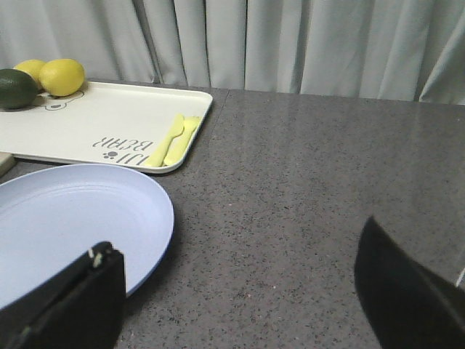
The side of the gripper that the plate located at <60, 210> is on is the left.
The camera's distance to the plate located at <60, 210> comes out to 0.412 m.
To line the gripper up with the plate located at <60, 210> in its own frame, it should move 0.199 m left and 0.121 m down.
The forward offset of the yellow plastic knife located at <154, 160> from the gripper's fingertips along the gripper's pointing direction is 0.367 m.
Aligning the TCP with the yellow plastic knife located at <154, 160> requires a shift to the left.
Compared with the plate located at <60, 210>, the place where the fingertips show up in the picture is lower.
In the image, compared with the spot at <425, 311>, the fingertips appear higher.
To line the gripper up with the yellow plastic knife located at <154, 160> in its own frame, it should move 0.111 m left and 0.095 m down.
